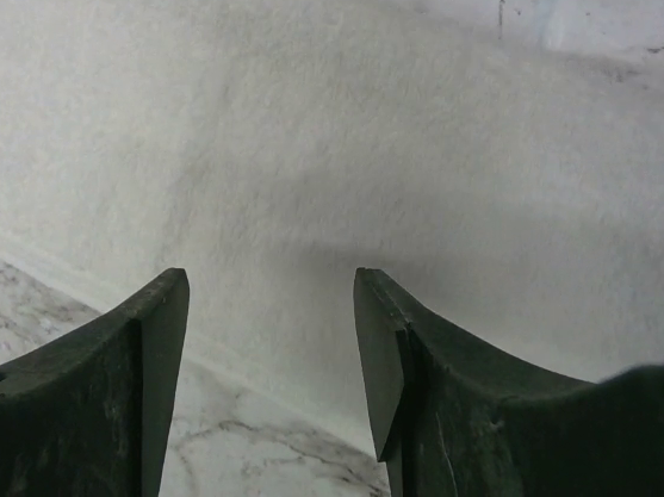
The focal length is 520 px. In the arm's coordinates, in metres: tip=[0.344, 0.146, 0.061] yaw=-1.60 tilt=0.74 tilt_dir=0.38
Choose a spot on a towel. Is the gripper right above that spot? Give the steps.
Towel: at (135, 104)
Going straight down, the gripper lands at: (317, 240)
Offset right in the image ≈ -0.073 m
Offset up in the image ≈ 0.049 m
Image right, in the arm's axes = (cos(yaw), sin(yaw)) = (cos(-1.60), sin(-1.60)) = (-0.029, -1.000)
Image up, in the arm's axes = (-sin(yaw), cos(yaw)) = (1.000, -0.029)
Move = offset right * image right + offset up * image up = -0.073 * (-0.029, -1.000) + 0.049 * (1.000, -0.029) = (0.051, 0.072) m
Goal = tip + move = (0.344, 0.146) + (0.051, 0.072) = (0.395, 0.218) m
Length of the move = sqrt(0.051^2 + 0.072^2) = 0.088 m
Lined up (within 0.02 m)? 0.088 >= 0.02, so no
